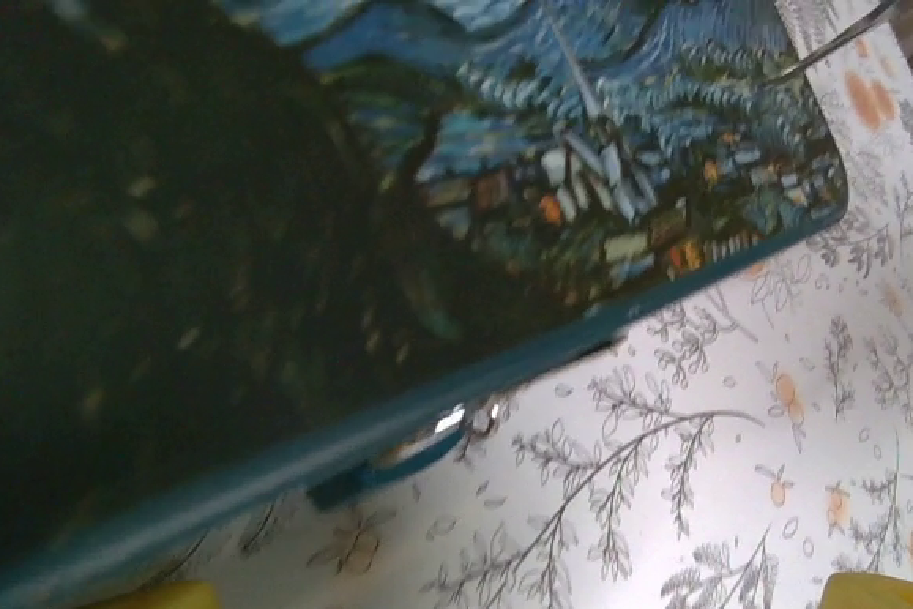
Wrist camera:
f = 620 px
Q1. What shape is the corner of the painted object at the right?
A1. Rounded

Q2. For the fingers to point straight at the point located at x=428, y=447, how much horizontal and vertical travel is needed? Answer in cm. Number only. Positive means right and up.
A2. [-1.5, 1.7]

Q3. How far above or below the gripper's pointing line does the blue swirl-painted rectangular box located at x=629, y=190 sit in the in-hand camera? Answer in cm. Number only. Use signs: + is up.
A3. 6.0

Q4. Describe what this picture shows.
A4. A dark, painted object with a teal edge and a small shiny metal part at its side sits on a white surface printed with leafy branches and orange fruit or flowers.

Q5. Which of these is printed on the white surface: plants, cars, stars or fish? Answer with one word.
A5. Plants

Q6. How far does the TCP still need to travel forward to reach the level of the point located at x=428, y=447? Answer in cm. Number only.
A6. 1.8

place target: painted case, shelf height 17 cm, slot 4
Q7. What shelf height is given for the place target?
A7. 17 cm

